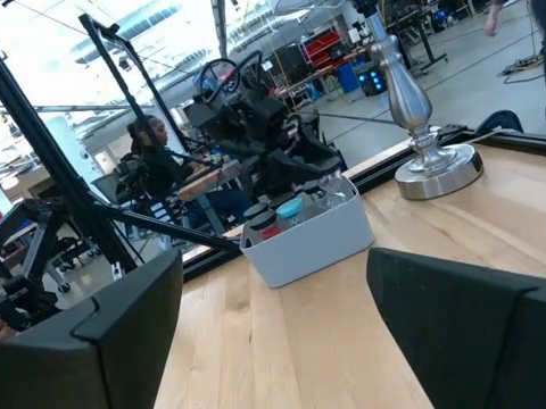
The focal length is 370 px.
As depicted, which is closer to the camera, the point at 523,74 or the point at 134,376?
the point at 134,376

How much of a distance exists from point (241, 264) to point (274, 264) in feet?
0.626

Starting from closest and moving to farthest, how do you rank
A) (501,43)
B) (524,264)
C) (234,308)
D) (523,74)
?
(524,264) < (234,308) < (523,74) < (501,43)

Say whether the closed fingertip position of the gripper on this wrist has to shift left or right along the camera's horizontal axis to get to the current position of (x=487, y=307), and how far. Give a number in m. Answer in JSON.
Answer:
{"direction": "right", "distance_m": 0.035}

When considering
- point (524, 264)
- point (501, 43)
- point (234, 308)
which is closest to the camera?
point (524, 264)

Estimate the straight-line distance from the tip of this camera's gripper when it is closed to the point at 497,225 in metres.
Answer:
0.441

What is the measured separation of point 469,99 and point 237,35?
2837 mm

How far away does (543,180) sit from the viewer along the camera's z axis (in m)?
0.502

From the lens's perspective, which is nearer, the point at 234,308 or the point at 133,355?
the point at 133,355

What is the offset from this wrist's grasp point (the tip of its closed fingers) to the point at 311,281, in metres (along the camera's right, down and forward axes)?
(0.052, 0.094, 0.438)

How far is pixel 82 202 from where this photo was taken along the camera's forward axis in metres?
0.711

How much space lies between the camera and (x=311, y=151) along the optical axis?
595mm

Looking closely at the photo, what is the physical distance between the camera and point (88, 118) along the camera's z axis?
4.341 m

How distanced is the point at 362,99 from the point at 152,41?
9.341 ft

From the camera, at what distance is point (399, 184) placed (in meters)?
0.643

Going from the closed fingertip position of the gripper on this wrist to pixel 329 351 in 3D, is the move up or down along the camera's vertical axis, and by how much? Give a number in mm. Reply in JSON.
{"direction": "down", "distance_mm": 140}

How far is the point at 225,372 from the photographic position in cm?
44.9

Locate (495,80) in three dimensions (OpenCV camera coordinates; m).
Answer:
(2.324, -1.309, 4.029)

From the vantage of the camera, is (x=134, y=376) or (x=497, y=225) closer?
(x=134, y=376)

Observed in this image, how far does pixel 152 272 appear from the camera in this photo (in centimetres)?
8.5

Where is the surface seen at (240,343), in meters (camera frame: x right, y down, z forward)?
(-0.044, 0.184, 0.487)

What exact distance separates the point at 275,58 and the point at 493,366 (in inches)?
204.60

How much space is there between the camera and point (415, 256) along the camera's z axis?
0.302 feet

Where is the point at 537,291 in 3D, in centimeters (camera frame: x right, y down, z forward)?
(4.6, 1.5, 6.7)

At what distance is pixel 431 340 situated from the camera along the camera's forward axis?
80mm

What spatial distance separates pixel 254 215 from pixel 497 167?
37.9 cm

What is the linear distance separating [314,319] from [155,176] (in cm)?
179.6
